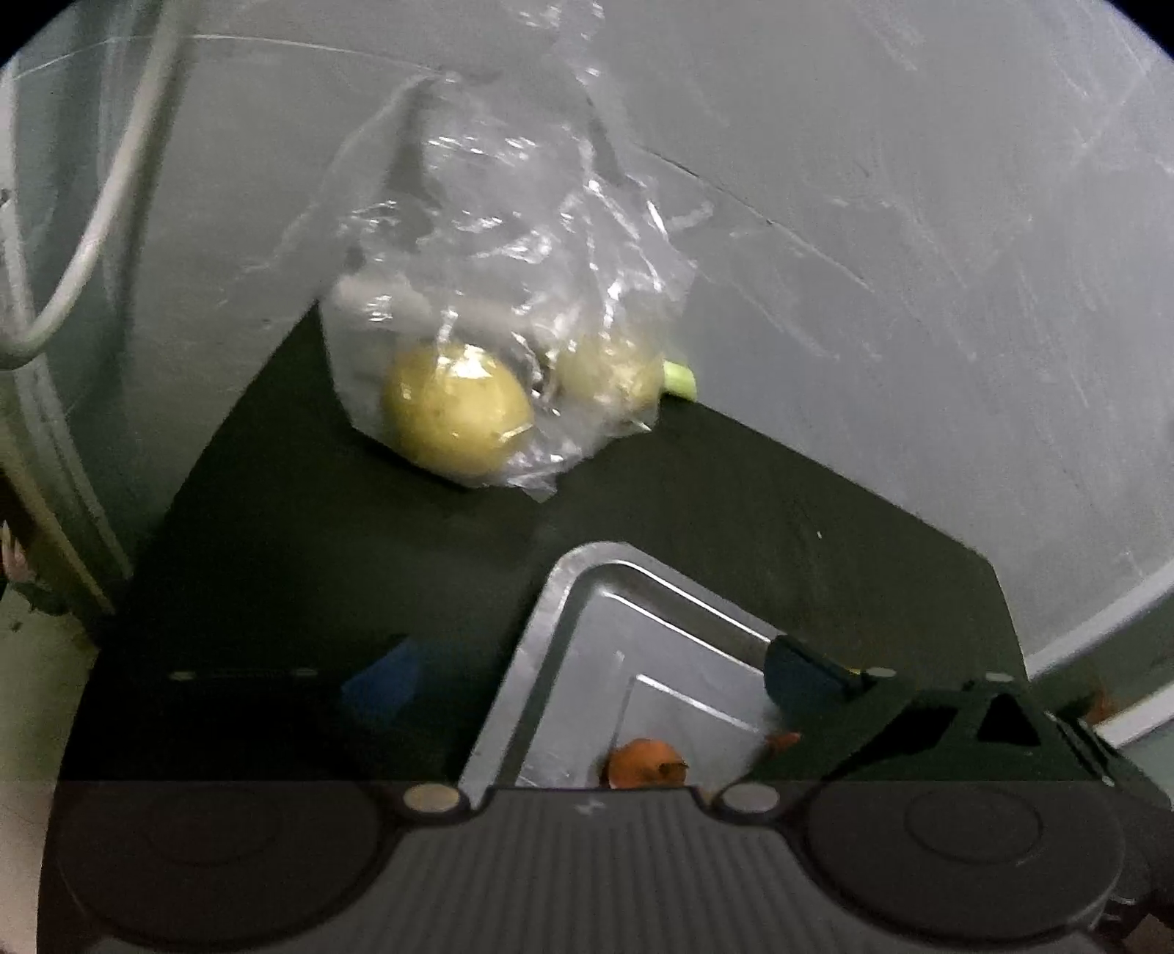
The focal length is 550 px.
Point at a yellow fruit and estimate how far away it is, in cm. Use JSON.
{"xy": [458, 412], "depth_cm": 21.7}
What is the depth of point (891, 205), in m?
0.253
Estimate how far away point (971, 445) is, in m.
0.392
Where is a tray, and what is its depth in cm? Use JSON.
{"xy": [629, 650], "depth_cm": 24.6}
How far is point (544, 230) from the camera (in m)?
0.213
